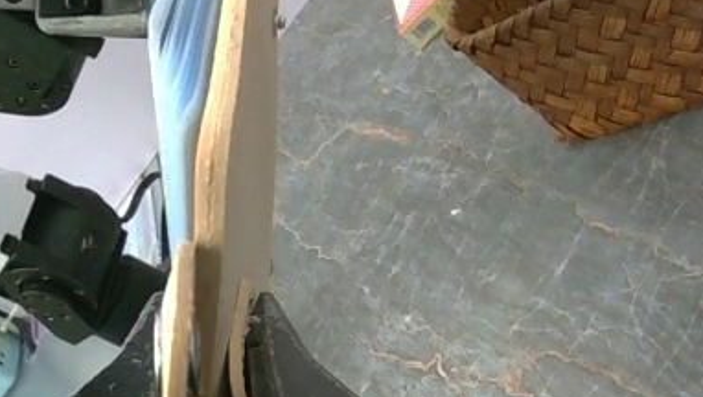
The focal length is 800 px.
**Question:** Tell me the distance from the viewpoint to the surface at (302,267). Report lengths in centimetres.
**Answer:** Roughly 49.6 cm.

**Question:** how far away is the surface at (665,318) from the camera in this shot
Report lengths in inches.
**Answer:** Maybe 11.6 in.

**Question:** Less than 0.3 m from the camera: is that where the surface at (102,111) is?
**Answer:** nope

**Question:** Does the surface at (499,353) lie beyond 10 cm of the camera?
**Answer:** yep

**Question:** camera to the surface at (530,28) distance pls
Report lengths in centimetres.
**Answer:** I'd say 31.2 cm.

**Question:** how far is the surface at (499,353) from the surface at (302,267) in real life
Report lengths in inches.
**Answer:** Looks like 7.1 in.

